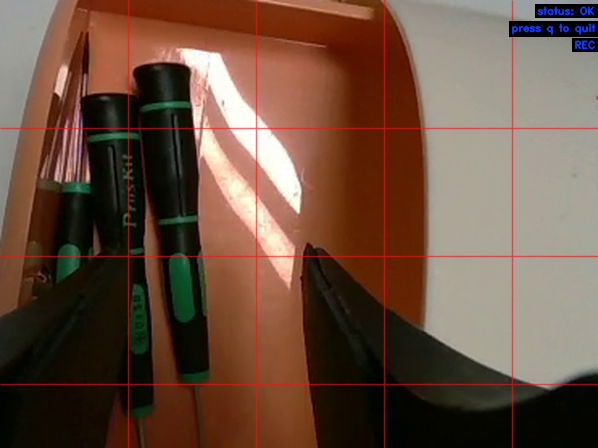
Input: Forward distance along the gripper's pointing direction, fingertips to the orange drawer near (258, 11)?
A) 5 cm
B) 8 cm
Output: B
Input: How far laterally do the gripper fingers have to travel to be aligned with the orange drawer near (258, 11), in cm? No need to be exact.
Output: right by 1 cm
